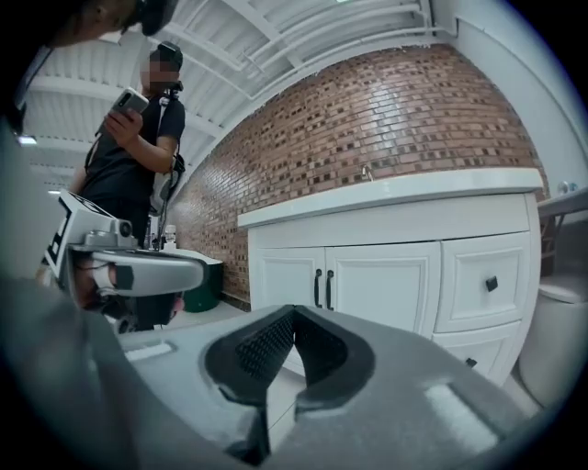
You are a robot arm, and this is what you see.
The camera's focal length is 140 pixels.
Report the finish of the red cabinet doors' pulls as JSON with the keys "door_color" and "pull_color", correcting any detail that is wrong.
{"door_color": "white, not red", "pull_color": "black"}
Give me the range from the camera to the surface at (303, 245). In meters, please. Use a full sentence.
From the viewpoint of this photo, the surface at (303, 245) is 0.427 m away.
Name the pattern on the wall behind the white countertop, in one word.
Brick
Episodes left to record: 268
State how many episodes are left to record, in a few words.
268 episodes left
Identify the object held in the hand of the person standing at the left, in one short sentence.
It is a smartphone.
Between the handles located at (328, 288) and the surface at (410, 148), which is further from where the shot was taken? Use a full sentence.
Seen from the camera, of the surface at (410, 148) and the handles located at (328, 288) the further one is the surface at (410, 148).
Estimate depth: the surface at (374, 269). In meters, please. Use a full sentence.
The distance between the lens and the surface at (374, 269) is 0.309 m.
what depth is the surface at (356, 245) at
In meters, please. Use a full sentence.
The camera is separated from the surface at (356, 245) by 0.341 m.
